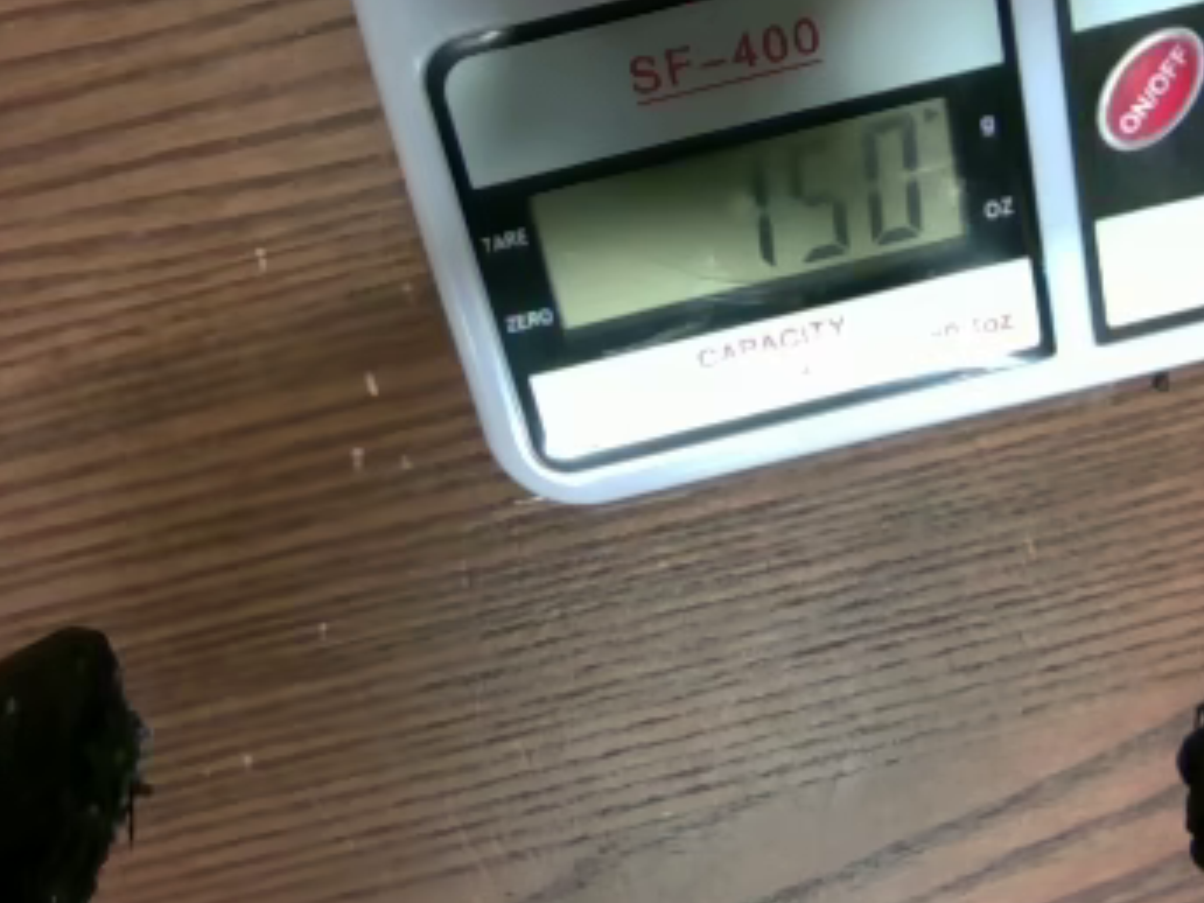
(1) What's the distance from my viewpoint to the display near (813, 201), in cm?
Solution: I'd say 13.9 centimetres.
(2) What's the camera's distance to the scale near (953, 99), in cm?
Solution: It's 13.7 centimetres away.
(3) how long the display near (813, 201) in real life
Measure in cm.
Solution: I'd guess 5.1 centimetres.
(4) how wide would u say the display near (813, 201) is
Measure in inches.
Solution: Just about 0.7 inches.
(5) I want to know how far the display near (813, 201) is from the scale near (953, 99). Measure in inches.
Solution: Around 0.8 inches.
